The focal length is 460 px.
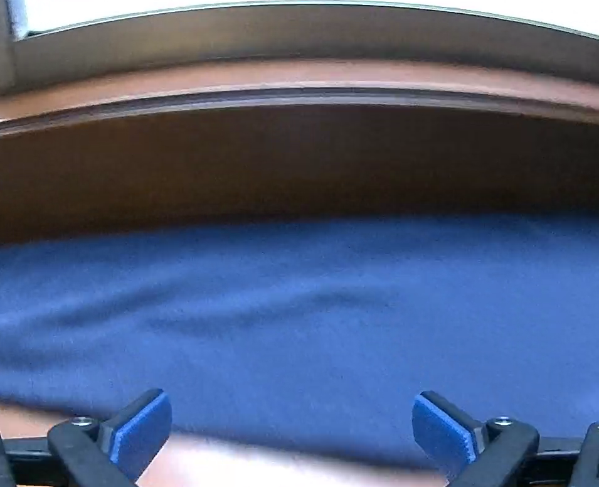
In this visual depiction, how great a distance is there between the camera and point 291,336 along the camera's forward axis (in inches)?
9.81

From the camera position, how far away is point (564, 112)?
315 millimetres

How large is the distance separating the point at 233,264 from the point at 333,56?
21.1 cm

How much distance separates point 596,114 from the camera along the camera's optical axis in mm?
318

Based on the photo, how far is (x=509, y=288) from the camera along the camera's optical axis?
0.924 feet

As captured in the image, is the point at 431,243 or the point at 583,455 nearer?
the point at 583,455

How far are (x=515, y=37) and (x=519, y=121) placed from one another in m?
0.127

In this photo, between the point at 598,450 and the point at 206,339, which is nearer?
the point at 598,450

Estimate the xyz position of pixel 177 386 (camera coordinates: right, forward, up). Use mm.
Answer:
(-61, 221, -71)

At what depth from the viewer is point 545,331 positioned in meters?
0.249

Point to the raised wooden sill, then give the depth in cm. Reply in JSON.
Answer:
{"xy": [300, 90], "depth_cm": 31.4}

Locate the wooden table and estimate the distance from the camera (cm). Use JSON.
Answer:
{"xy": [288, 486], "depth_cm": 18.0}

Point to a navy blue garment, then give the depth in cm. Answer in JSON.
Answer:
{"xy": [300, 322], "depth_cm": 25.6}

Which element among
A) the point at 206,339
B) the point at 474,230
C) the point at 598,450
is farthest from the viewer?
the point at 474,230

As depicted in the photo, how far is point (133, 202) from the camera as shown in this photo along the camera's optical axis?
338mm

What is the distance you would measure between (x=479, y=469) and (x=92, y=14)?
0.468 meters

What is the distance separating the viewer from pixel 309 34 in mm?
379

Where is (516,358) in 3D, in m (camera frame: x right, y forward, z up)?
(0.121, 0.234, -0.061)

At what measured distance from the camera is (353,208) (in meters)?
0.348

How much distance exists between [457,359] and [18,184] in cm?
33.6
